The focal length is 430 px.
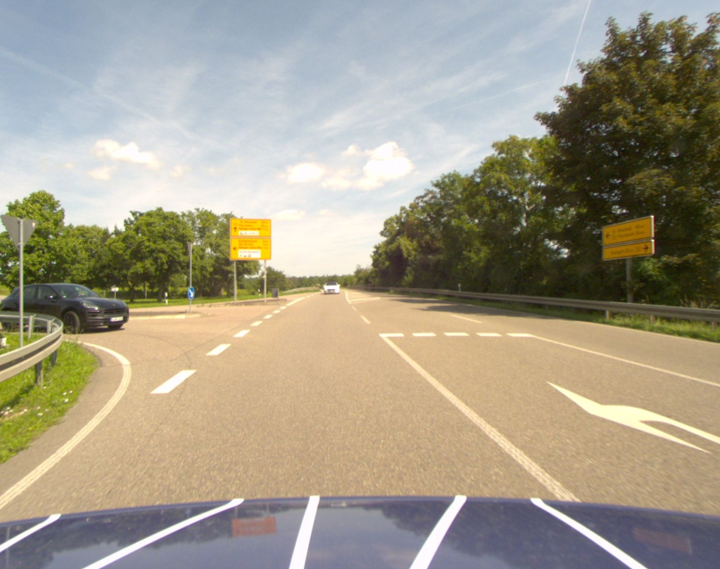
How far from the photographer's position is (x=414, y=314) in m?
19.0

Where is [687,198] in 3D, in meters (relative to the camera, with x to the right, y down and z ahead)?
(10.60, -2.83, 15.47)

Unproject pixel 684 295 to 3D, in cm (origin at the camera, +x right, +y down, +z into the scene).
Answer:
(1066, 36, 1573)

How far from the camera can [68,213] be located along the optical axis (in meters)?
48.5

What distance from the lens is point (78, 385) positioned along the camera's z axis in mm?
6564

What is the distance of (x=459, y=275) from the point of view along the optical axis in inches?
1448

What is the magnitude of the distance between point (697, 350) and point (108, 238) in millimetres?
59597

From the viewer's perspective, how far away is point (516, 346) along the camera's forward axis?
10.6m

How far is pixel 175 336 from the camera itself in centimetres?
1285

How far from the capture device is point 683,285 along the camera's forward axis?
15.8 m

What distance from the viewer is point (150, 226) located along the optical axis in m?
43.6

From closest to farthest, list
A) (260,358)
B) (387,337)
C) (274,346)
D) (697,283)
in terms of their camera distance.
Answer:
1. (260,358)
2. (274,346)
3. (387,337)
4. (697,283)

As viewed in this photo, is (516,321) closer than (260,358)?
No

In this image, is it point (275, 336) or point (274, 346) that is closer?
point (274, 346)

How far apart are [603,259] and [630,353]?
9.71m

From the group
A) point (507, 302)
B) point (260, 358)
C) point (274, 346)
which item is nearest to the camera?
point (260, 358)

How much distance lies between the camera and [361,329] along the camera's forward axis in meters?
13.6

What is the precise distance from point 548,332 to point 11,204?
180 ft

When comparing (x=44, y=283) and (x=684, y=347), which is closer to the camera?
(x=684, y=347)

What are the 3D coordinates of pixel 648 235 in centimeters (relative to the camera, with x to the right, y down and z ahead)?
(950, -162, 1560)

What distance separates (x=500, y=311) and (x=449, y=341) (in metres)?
12.0

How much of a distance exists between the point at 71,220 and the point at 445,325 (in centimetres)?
5108

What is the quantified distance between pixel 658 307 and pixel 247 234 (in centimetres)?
2224
